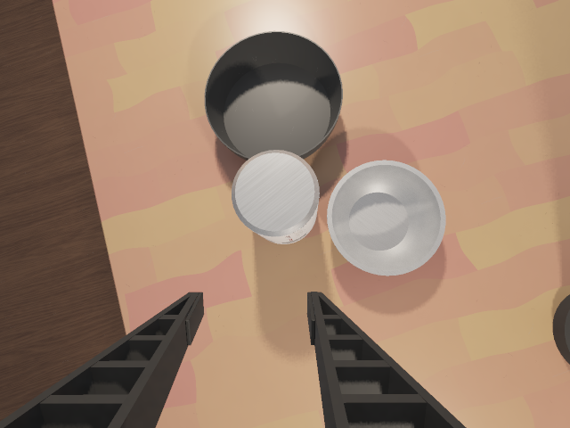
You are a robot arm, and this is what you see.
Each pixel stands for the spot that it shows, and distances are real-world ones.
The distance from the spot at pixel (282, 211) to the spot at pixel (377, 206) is 5.8 inches.
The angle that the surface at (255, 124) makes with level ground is 0 degrees.
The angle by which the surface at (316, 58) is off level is 80 degrees.
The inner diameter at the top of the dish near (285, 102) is 5.7 inches.
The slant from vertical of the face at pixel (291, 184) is 90 degrees.
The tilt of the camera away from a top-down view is 9 degrees.
